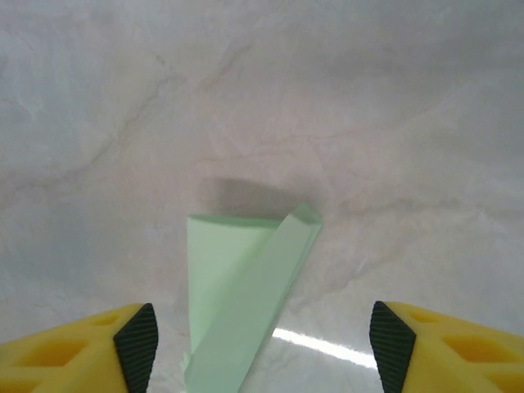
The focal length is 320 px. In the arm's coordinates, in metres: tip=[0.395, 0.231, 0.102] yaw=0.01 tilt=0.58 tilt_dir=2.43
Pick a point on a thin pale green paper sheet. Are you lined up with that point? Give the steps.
Thin pale green paper sheet: pixel (244, 262)
Spot straight below the gripper: (337, 247)
Gap right in the picture ≈ -0.048 m
Gap up in the picture ≈ -0.010 m
Picture right, in the arm's axes = (cos(yaw), sin(yaw)) = (cos(0.01), sin(0.01)) = (1.000, 0.010)
Picture up, in the arm's axes = (-sin(yaw), cos(yaw)) = (-0.010, 1.000)
Move = gap right × picture right + gap up × picture up = -0.048 × (1.000, 0.010) + (-0.010) × (-0.010, 1.000) = (-0.048, -0.010) m
Goal = tip + move = (0.395, 0.231) + (-0.048, -0.010) = (0.347, 0.221) m
Distance to move = √((-0.048)² + (-0.010)²) = 0.049 m
Lined up (within 0.02 m)? 0.049 ≥ 0.02, so no
